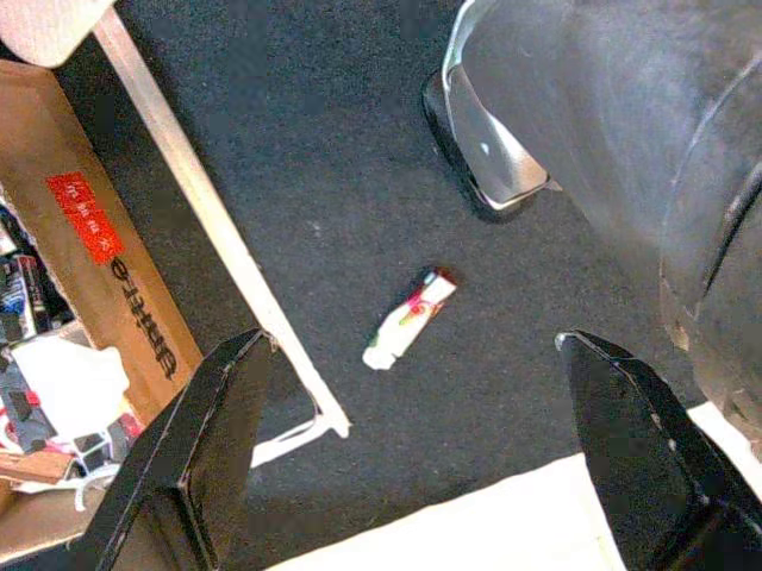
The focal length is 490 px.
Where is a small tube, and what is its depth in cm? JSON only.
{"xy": [410, 319], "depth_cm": 61.4}
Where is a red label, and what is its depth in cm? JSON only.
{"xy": [86, 217], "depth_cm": 49.6}
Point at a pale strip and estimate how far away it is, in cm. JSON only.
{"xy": [214, 239], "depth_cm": 60.6}
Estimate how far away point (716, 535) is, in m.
0.067
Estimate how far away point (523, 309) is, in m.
0.634
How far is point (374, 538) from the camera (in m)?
0.796
